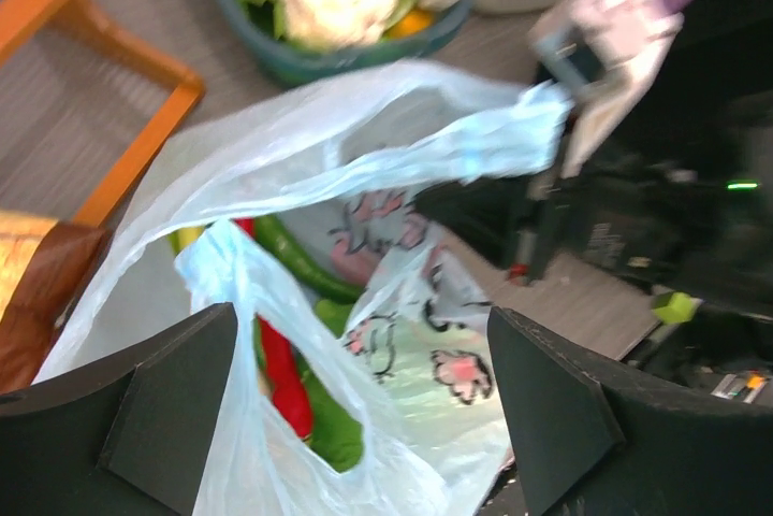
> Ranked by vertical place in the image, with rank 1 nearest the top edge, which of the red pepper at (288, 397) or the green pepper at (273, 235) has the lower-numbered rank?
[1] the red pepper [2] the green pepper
[2]
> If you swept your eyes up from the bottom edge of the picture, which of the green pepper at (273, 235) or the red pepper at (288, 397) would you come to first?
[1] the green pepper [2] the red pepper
[2]
